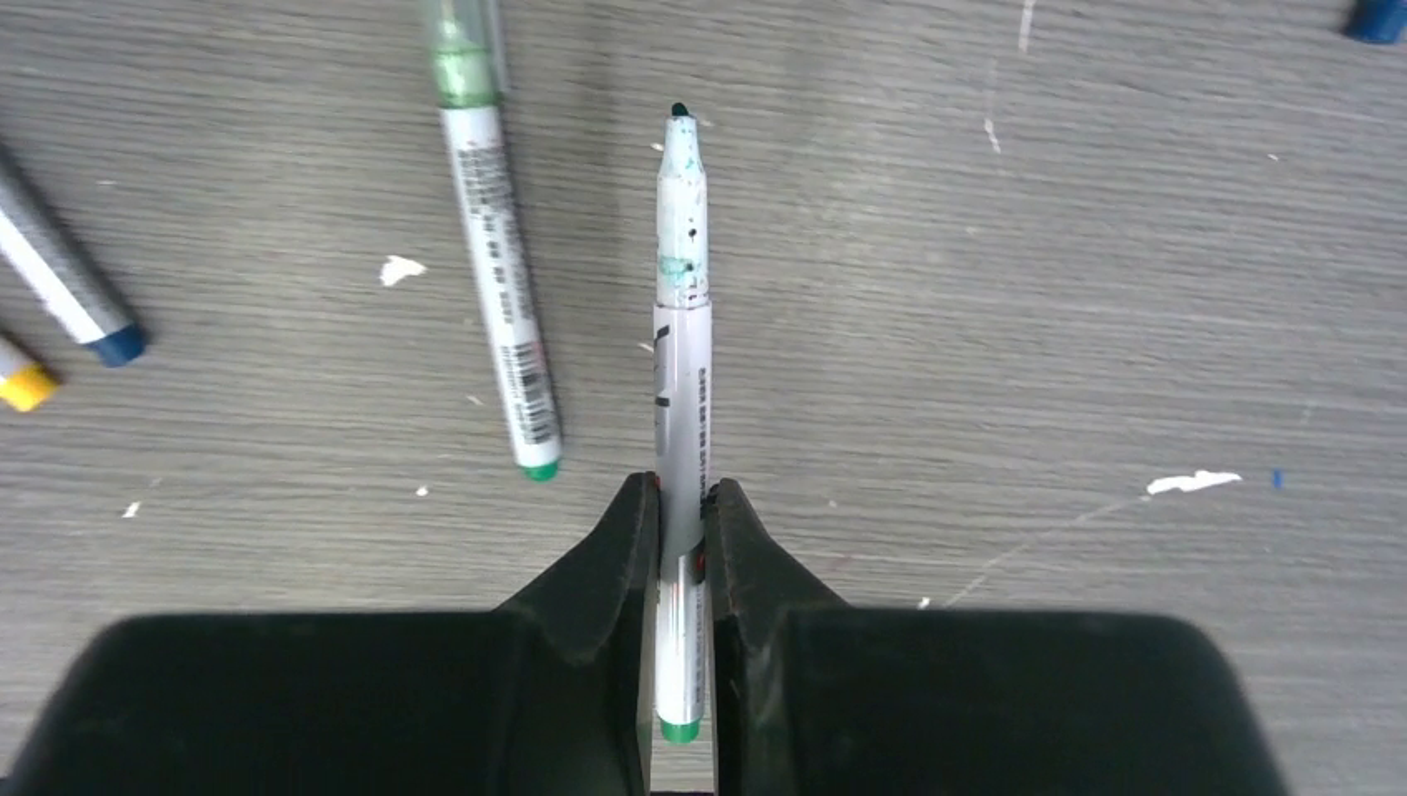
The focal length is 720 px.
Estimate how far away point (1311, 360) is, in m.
0.201
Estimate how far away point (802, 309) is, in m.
0.183
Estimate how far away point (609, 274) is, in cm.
17.5
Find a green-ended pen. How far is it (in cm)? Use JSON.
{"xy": [681, 332], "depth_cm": 12.4}
